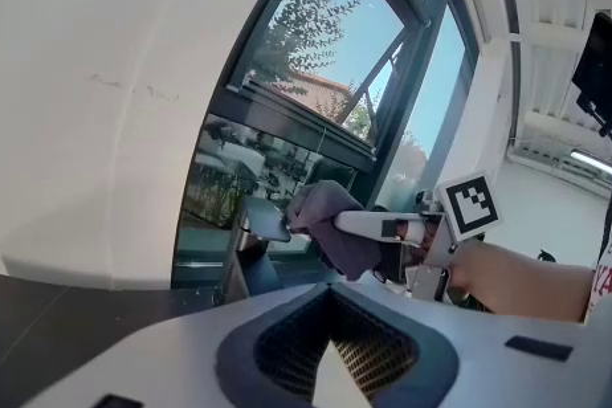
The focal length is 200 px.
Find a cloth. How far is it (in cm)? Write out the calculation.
Location: (310, 212)
Opposite edges: (299, 192), (374, 267)
Size in the image = sqrt((374 - 299)**2 + (267 - 192)**2) = 106 px
Real size ~ 13.7 cm
Distance from the camera = focal length * real size / size in the image = 200 * 13.7 / 106 = 25.8 cm
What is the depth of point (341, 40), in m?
0.685
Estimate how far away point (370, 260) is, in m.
0.243
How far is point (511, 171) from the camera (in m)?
3.159
